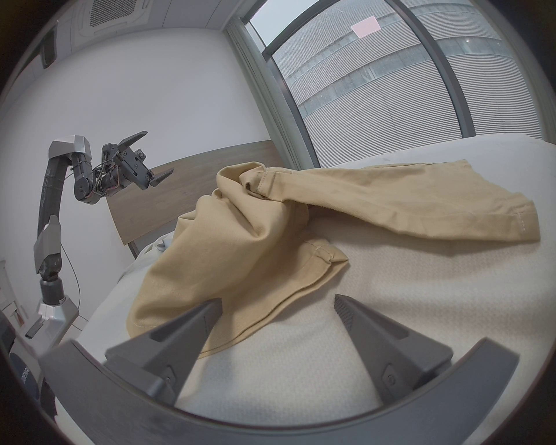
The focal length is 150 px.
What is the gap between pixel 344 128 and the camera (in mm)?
1199

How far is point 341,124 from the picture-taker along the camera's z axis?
3.939 ft

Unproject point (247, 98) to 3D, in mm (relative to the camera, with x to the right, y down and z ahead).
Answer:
(-338, -1402, 1368)

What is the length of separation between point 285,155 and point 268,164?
0.233 m

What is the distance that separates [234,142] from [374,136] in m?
1.261

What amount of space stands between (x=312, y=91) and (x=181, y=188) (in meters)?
1.534

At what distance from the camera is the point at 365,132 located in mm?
1089

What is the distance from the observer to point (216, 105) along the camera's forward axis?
1152mm

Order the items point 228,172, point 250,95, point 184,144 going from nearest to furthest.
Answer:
point 228,172 → point 184,144 → point 250,95

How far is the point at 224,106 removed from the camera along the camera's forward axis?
1.202 meters

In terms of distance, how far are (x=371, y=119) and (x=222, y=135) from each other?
132.6 cm

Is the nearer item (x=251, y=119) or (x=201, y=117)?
(x=201, y=117)

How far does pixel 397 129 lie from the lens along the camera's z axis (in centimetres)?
88.4

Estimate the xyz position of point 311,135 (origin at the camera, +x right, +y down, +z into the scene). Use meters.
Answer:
(0.366, -0.960, 1.487)

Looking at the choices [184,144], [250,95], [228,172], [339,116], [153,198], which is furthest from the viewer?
[250,95]

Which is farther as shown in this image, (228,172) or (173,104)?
(173,104)

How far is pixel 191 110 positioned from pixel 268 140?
0.790 meters

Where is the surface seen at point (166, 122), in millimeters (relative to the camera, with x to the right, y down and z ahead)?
(-886, -805, 884)

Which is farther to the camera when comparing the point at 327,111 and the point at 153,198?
the point at 327,111

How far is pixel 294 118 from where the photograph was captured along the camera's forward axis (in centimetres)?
130.2

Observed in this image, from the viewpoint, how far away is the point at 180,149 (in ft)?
3.167

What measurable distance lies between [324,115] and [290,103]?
15.86 inches

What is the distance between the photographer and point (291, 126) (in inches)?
51.96
